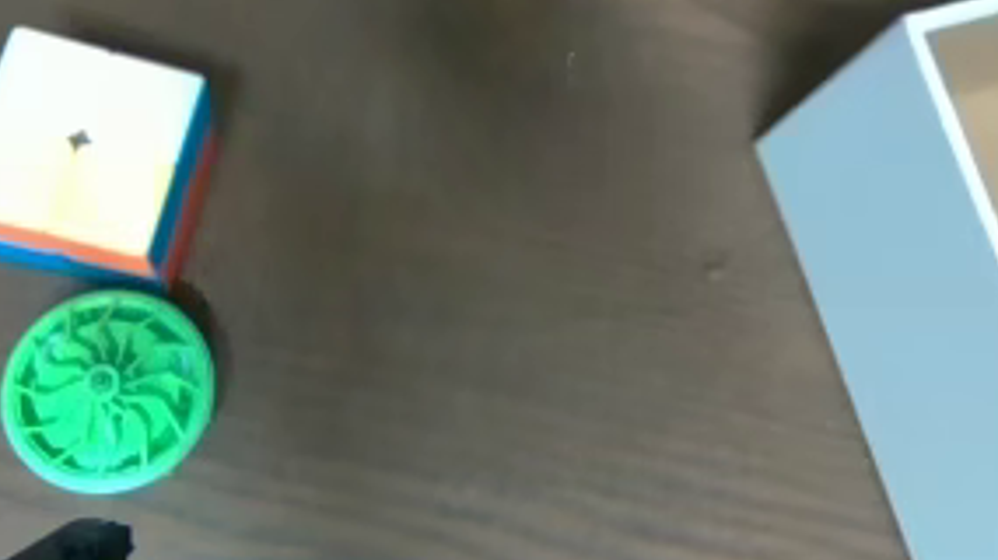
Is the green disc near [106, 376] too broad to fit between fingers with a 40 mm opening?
Yes.
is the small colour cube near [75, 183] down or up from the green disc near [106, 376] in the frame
Up.
